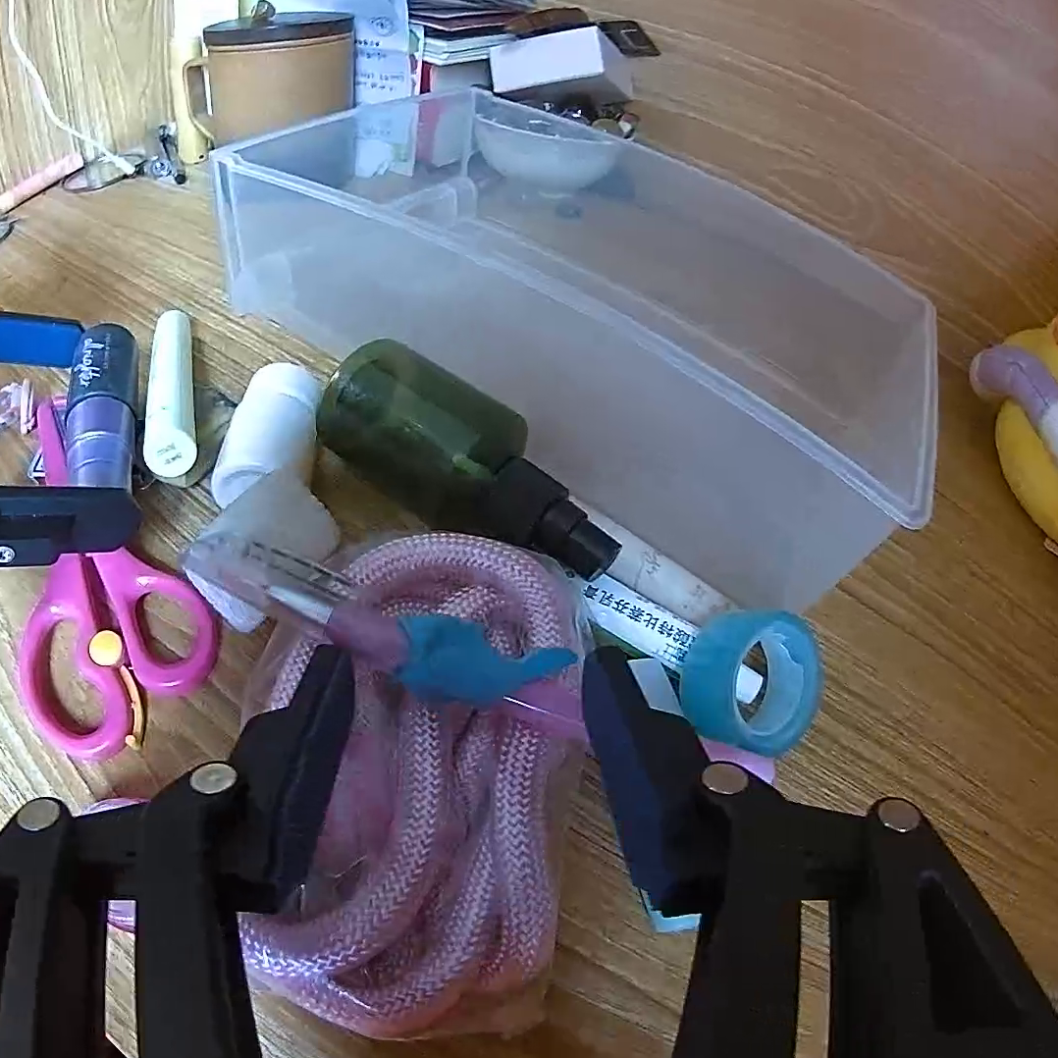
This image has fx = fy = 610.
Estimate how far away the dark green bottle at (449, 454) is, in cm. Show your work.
True size ≈ 9.5 cm
Edges: (329, 381), (616, 556)
Size in pixels = √((616 - 329)² + (556 - 381)²) = 336 px
Distance = focal length · true size / size in pixels = 610 · 9.5 / 336 = 17.2 cm
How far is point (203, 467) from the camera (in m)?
0.18
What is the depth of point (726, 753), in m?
0.13
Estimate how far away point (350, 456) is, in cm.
17.7
